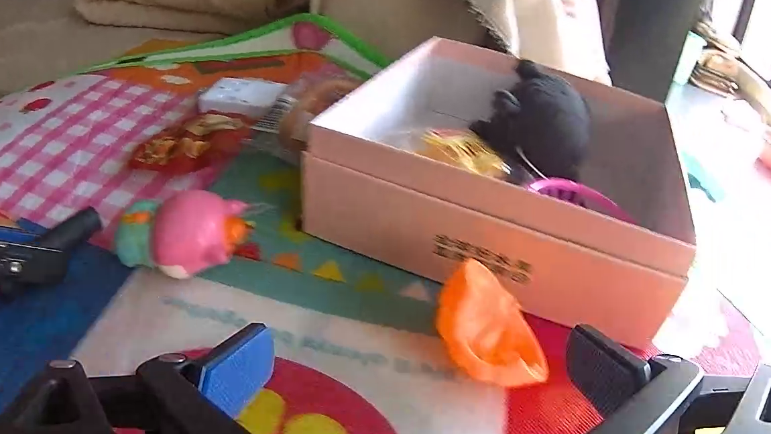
In terms of width, is the black plush toy at (538, 127) larger than 20 centimeters?
[A] No
[B] Yes
A
Compared to the pink cardboard box at (419, 214), does the black plush toy at (538, 127) lie to the left or the right in this wrist-camera image?
[A] right
[B] left
A
Toward the black plush toy at (538, 127) in the image: is the pink cardboard box at (419, 214) moved up or down?
[A] down
[B] up
B
